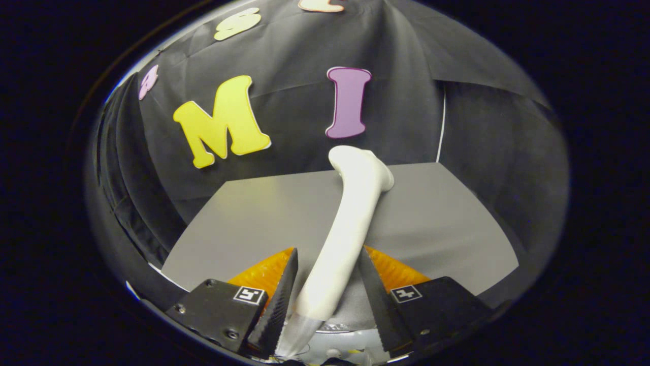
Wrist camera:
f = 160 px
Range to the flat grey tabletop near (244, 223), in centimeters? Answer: Maybe 22.3 centimeters.
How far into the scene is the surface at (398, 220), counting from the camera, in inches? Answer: Approximately 7.5 inches.
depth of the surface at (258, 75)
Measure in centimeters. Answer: The depth is 35.1 centimeters.
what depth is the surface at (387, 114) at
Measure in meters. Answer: I'd estimate 0.452 meters.
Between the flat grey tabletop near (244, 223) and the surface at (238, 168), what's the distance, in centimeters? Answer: Roughly 40.4 centimeters in a straight line.
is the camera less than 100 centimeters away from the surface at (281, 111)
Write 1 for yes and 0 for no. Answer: 1
